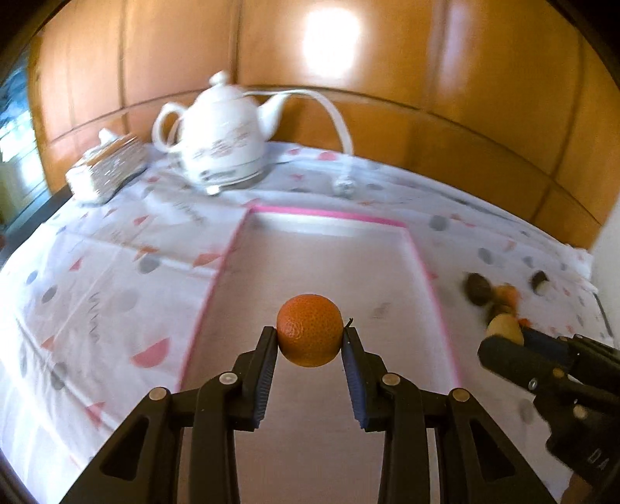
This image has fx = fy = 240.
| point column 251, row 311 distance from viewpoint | 193 mm |
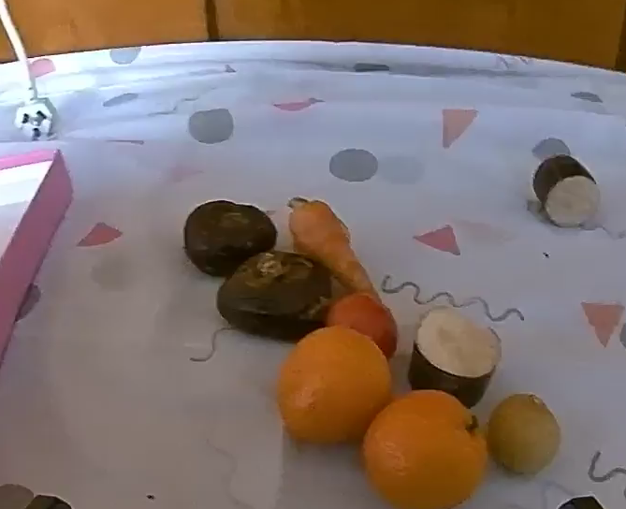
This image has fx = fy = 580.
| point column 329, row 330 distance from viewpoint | 195 mm |
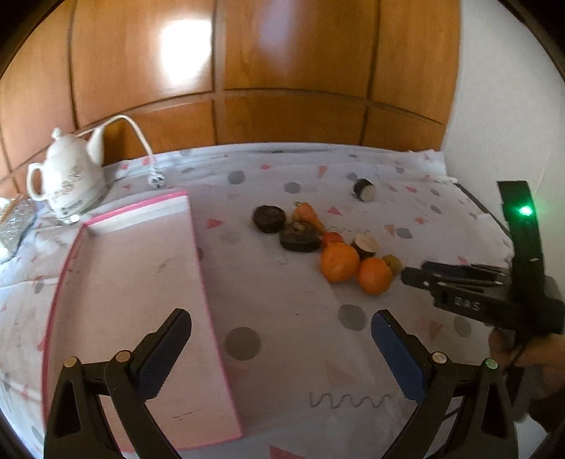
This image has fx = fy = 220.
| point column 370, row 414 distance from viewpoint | 119 mm |
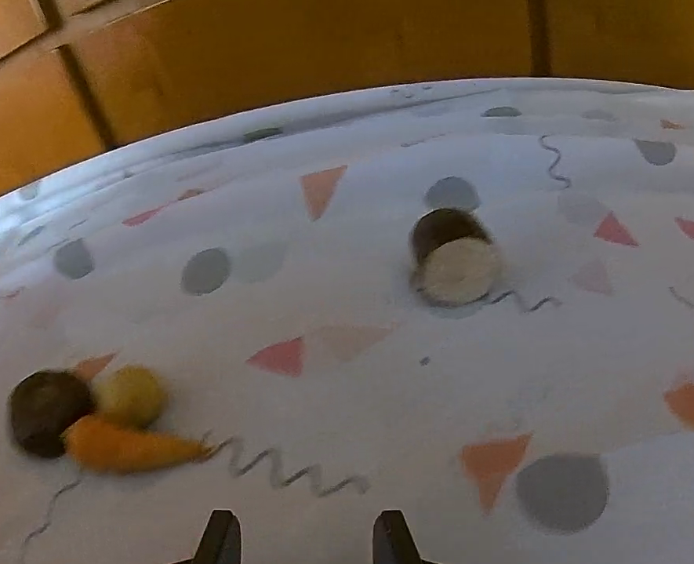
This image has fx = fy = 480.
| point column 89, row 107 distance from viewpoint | 375 mm |
